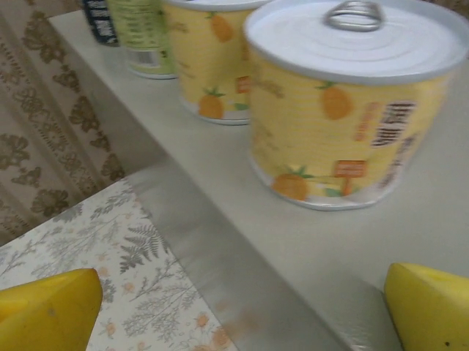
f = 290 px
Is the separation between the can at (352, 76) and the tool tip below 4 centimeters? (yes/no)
no

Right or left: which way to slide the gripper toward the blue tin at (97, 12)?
left

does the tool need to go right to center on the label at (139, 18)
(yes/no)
no

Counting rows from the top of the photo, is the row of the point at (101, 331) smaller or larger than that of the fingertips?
larger

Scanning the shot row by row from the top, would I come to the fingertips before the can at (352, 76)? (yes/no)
no

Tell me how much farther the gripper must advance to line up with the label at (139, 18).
around 12.9 centimeters

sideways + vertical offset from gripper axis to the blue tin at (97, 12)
11.4 centimeters left, 9.1 centimeters up

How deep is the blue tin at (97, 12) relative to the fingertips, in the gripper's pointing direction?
around 18.9 centimeters

